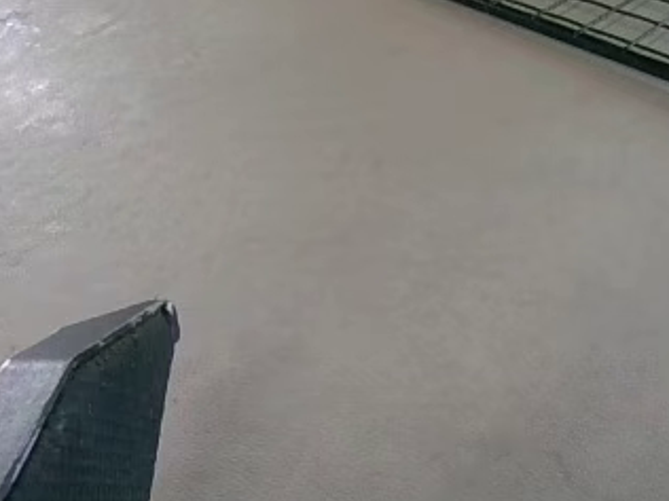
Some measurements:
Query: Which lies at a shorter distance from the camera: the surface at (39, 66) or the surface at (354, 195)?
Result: the surface at (354, 195)
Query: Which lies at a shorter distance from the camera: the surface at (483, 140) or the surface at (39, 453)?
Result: the surface at (39, 453)
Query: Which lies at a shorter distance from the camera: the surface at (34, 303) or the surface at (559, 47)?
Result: the surface at (34, 303)
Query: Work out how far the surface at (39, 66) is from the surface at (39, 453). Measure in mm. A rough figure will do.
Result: 163mm
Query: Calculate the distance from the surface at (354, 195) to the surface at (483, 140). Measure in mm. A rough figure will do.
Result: 32mm
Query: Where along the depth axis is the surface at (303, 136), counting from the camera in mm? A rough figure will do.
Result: 180mm
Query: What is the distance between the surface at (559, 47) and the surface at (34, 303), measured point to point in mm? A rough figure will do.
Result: 133mm
